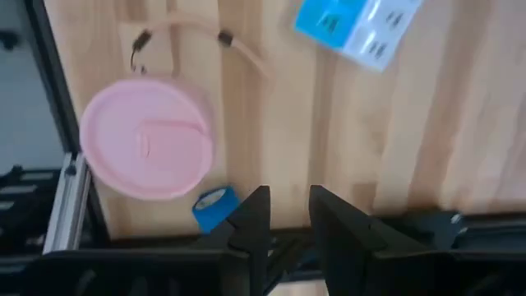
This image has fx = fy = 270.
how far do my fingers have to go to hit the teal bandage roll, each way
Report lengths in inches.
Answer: left: 2.4; down: 3.8; forward: 5.8
